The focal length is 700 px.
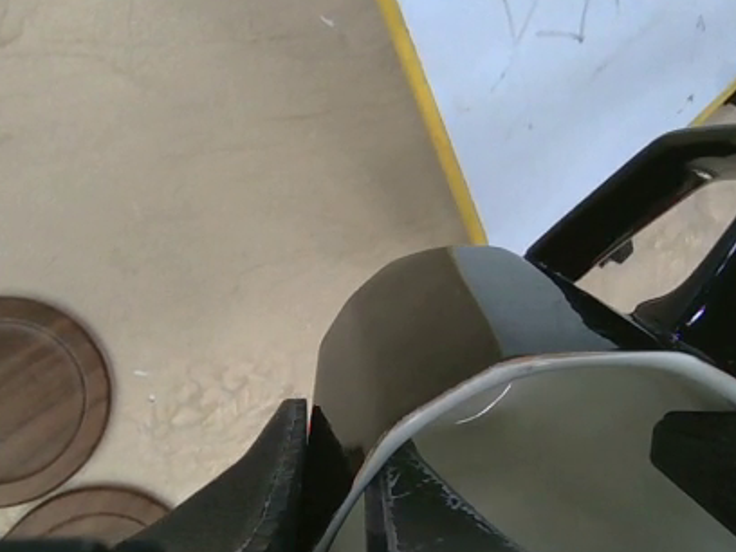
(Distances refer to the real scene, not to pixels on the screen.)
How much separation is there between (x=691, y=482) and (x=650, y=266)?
317 mm

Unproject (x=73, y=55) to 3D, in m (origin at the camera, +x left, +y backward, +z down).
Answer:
(0.142, -0.343, -0.106)

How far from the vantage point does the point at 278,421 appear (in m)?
0.128

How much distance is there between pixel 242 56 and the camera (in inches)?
14.38

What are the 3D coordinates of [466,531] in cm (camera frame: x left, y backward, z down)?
(-1.1, -7.9, 2.9)

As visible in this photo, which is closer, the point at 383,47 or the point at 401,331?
the point at 401,331

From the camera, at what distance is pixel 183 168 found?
0.347 metres

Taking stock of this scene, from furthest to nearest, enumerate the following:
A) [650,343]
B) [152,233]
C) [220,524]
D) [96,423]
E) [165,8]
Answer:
[165,8] > [152,233] > [96,423] > [650,343] > [220,524]

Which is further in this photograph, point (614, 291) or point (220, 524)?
point (614, 291)

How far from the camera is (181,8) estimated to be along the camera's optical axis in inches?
14.22

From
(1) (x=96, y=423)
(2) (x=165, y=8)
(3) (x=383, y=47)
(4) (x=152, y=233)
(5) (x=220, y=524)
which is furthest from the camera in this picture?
(3) (x=383, y=47)

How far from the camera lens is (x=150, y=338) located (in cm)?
32.9

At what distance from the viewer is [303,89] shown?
1.216 ft

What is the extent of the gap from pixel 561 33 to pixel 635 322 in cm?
24.4

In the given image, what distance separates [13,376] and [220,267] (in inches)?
4.05

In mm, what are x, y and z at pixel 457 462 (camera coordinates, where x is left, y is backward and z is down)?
(-19, -149, 40)

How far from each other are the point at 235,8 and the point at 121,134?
9.1cm

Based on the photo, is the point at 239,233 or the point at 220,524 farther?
the point at 239,233

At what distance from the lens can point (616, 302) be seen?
1.308ft

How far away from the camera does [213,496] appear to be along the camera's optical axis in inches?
3.61

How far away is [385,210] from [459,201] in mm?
65

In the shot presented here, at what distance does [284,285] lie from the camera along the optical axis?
35.0 cm
